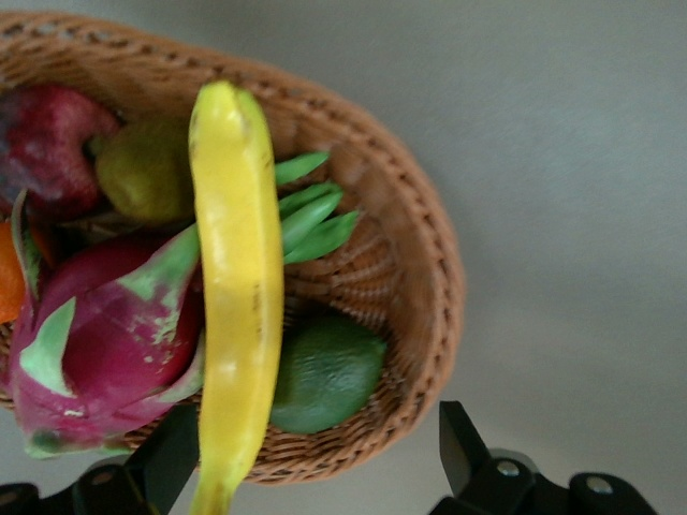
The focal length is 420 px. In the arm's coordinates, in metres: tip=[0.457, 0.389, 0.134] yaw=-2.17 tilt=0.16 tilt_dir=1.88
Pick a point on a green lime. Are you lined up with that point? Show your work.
Green lime: pixel (333, 356)
Spot straight below the gripper: (340, 326)
Gap right in the picture ~ -0.003 m
Gap up in the picture ~ -0.012 m
Picture right, in the arm's axes = (cos(yaw), sin(yaw)) = (cos(-2.17), sin(-2.17)) = (-0.564, -0.826)
Picture up, in the arm's axes = (-sin(yaw), cos(yaw)) = (0.826, -0.564)
Move = gap right * picture right + gap up * picture up = -0.003 * (-0.564, -0.826) + (-0.012) * (0.826, -0.564) = (-0.008, 0.009) m
Target = tip + move = (0.457, 0.389) + (-0.008, 0.009) = (0.449, 0.398) m
Distance to move = sqrt((-0.008)**2 + 0.009**2) = 0.012 m
Lined up (within 0.02 m)? 0.012 < 0.02, so yes
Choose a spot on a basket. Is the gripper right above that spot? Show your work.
Basket: pixel (394, 278)
Spot straight below the gripper: (340, 326)
Gap right in the picture ~ 0.032 m
Gap up in the picture ~ 0.019 m
Picture right, in the arm's axes = (cos(yaw), sin(yaw)) = (cos(-2.17), sin(-2.17)) = (-0.564, -0.826)
Picture up, in the arm's axes = (-sin(yaw), cos(yaw)) = (0.826, -0.564)
Move = gap right * picture right + gap up * picture up = 0.032 * (-0.564, -0.826) + 0.019 * (0.826, -0.564) = (-0.002, -0.037) m
Target = tip + move = (0.457, 0.389) + (-0.002, -0.037) = (0.455, 0.352) m
Distance to move = sqrt((-0.002)**2 + (-0.037)**2) = 0.037 m
Lined up (within 0.02 m)? 0.037 >= 0.02, so no
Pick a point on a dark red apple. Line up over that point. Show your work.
Dark red apple: pixel (48, 120)
Spot straight below the gripper: (340, 326)
Gap right in the picture ~ -0.143 m
Gap up in the picture ~ 0.117 m
Picture right, in the arm's axes = (cos(yaw), sin(yaw)) = (cos(-2.17), sin(-2.17)) = (-0.564, -0.826)
Picture up, in the arm's axes = (-sin(yaw), cos(yaw)) = (0.826, -0.564)
Move = gap right * picture right + gap up * picture up = -0.143 * (-0.564, -0.826) + 0.117 * (0.826, -0.564) = (0.177, 0.052) m
Target = tip + move = (0.457, 0.389) + (0.177, 0.052) = (0.634, 0.441) m
Distance to move = sqrt(0.177**2 + 0.052**2) = 0.184 m
Lined up before the move (within 0.02 m)? 0.184 >= 0.02, so no
